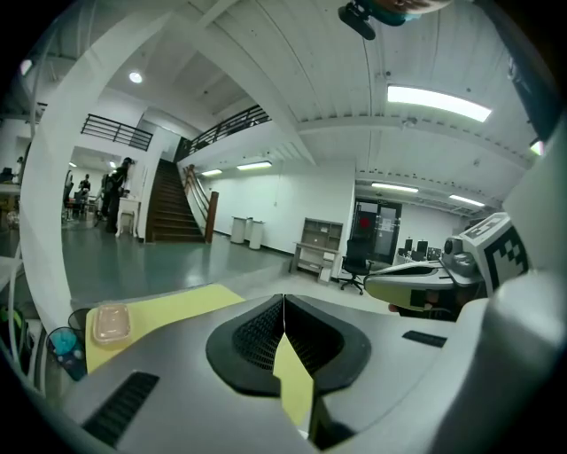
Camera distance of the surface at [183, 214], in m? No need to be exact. 3.16 metres
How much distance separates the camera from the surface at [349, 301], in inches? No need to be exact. 79 inches
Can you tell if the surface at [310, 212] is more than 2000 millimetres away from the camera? yes
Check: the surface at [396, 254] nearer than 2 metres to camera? no
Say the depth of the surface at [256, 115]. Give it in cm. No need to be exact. 271 centimetres
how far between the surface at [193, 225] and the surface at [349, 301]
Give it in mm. 3985 millimetres
